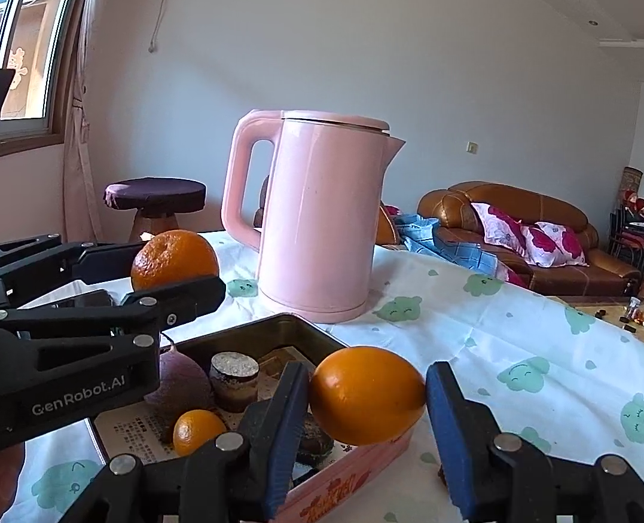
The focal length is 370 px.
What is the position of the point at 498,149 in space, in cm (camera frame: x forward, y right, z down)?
(278.4, 148.5, -98.5)

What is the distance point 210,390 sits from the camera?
235 mm

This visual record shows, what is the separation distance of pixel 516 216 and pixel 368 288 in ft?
8.755

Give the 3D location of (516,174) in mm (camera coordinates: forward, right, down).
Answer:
(2905, 1729, -803)

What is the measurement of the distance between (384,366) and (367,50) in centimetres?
268.0

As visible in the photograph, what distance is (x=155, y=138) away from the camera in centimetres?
218.2

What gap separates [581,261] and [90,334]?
10.798 feet

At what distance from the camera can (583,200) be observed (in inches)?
125.76

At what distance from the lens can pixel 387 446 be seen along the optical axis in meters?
0.207

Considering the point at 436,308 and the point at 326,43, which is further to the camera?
the point at 326,43

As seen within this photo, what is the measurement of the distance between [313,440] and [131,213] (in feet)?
7.936

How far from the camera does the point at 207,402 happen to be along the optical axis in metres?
0.229

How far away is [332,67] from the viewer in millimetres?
2291

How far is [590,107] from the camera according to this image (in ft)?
9.393

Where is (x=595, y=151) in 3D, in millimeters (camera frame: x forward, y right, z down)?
(3045, 2914, -1251)

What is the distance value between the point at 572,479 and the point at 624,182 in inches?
195.13

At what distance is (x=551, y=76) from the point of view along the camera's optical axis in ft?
8.723

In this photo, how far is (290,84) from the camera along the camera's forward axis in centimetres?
227.1

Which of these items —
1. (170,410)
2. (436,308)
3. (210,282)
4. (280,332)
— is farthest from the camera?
(436,308)

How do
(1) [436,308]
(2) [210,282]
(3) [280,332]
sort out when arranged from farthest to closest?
1. (1) [436,308]
2. (3) [280,332]
3. (2) [210,282]

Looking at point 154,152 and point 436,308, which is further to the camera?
point 154,152

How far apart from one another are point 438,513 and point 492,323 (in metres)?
0.263

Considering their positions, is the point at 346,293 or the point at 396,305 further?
the point at 396,305
